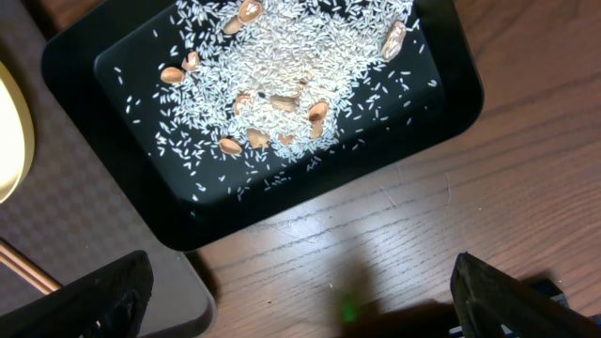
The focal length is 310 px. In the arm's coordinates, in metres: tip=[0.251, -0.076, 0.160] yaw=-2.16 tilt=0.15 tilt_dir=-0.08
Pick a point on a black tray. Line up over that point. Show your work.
Black tray: pixel (103, 41)
Where the gripper would land: (313, 150)
Gap right in the picture ~ -0.165 m
Gap up in the picture ~ 0.086 m
Picture right, in the arm's axes = (cos(yaw), sin(yaw)) = (cos(-2.16), sin(-2.16)) = (-0.556, -0.831)
Picture up, in the arm's axes = (-sin(yaw), cos(yaw)) = (0.831, -0.556)
Move = gap right * picture right + gap up * picture up = -0.165 * (-0.556, -0.831) + 0.086 * (0.831, -0.556) = (0.163, 0.089) m
Goal = tip + move = (0.251, -0.076) + (0.163, 0.089) = (0.414, 0.013) m
Length of the move = sqrt(0.163**2 + 0.089**2) = 0.186 m
Lined up already (within 0.02 m)? 0.186 >= 0.02, so no
